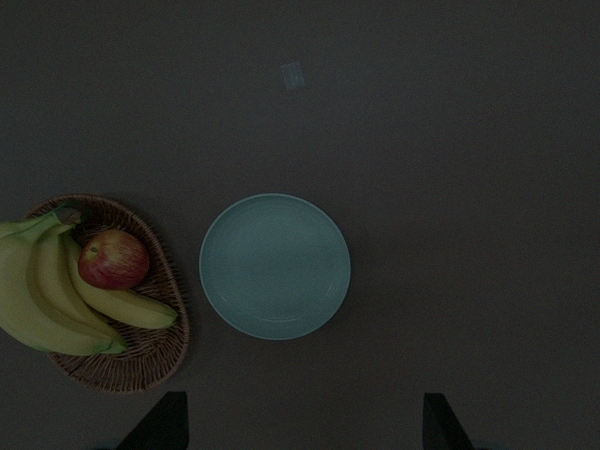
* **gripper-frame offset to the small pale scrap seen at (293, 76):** 2 inches left, 10 inches up, 14 inches forward
